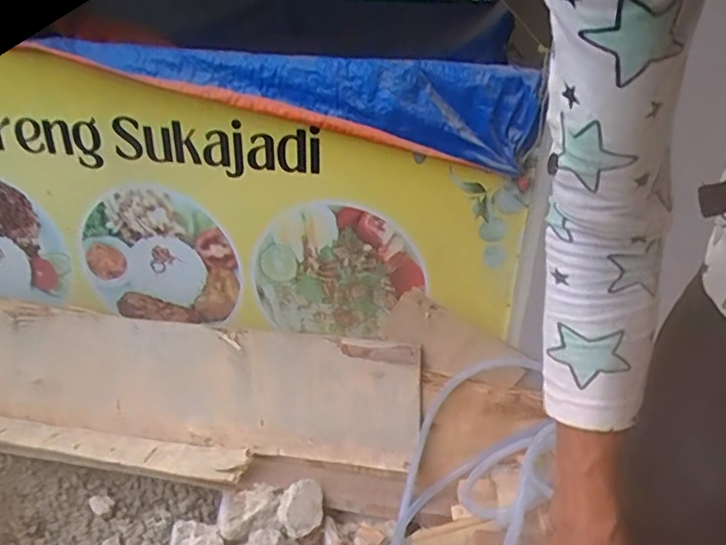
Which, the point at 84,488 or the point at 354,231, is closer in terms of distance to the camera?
the point at 354,231

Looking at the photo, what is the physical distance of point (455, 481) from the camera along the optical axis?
4.657 ft

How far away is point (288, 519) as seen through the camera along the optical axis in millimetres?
1336

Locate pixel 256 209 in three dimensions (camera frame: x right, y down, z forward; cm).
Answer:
(-25.7, -15.2, 142.0)

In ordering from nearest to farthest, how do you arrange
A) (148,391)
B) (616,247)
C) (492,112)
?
(616,247)
(492,112)
(148,391)

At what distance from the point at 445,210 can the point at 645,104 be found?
3.549 ft

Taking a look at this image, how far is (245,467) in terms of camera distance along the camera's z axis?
1.412 m

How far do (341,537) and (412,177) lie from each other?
0.852m

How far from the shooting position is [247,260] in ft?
4.908

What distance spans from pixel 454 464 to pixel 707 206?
1.102m

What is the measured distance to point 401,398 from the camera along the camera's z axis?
1.413m

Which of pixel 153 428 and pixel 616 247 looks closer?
pixel 616 247

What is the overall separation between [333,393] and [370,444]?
154mm

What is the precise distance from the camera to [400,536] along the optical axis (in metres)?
1.322

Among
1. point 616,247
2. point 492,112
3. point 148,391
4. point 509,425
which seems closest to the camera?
point 616,247

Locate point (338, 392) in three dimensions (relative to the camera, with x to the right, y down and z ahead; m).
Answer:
(-0.061, 0.299, 1.465)

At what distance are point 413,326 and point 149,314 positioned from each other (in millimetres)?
747

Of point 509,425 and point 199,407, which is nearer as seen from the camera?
point 509,425

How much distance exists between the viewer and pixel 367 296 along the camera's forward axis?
60.17 inches

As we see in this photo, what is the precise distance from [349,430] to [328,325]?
0.282m

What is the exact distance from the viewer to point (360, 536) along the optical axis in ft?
4.451

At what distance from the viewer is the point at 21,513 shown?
149.6 centimetres

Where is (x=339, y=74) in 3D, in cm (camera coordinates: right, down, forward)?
(-4.9, -41.4, 123.2)
